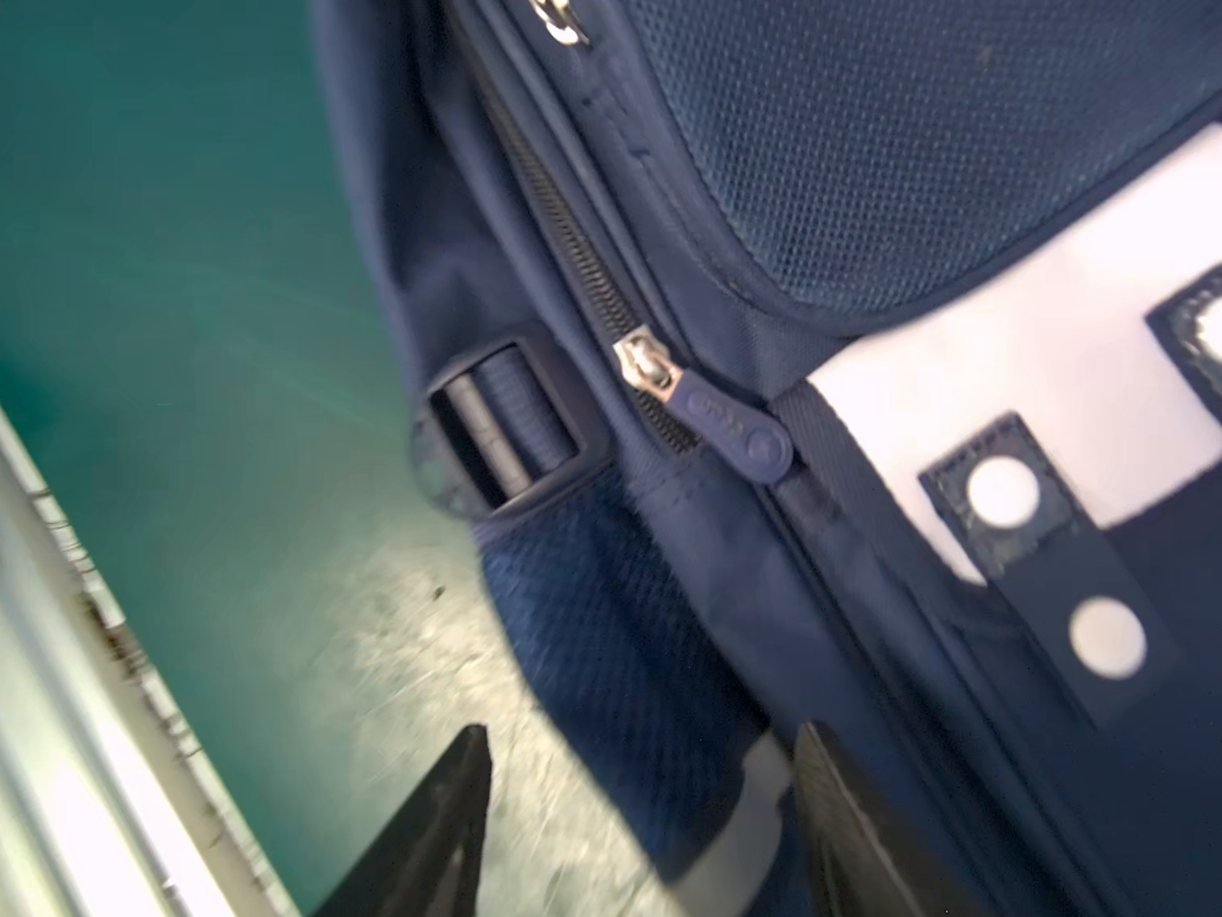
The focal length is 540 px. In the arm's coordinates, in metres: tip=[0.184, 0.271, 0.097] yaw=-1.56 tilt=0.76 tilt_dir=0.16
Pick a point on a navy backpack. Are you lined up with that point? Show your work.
Navy backpack: at (899, 317)
Where the gripper would land if lowered straight down: (667, 719)
Gap right in the picture ≈ 0.058 m
Gap up in the picture ≈ 0.088 m
Picture right, in the arm's axes = (cos(yaw), sin(yaw)) = (cos(-1.56), sin(-1.56)) = (0.011, -1.000)
Picture up, in the arm's axes = (-sin(yaw), cos(yaw)) = (1.000, 0.011)
Move = gap right × picture right + gap up × picture up = 0.058 × (0.011, -1.000) + 0.088 × (1.000, 0.011) = (0.089, -0.057) m
Goal = tip + move = (0.184, 0.271) + (0.089, -0.057) = (0.273, 0.214) m
Length of the move = √(0.089² + (-0.057)²) = 0.106 m
Lined up (within 0.02 m)? 0.106 ≥ 0.02, so no
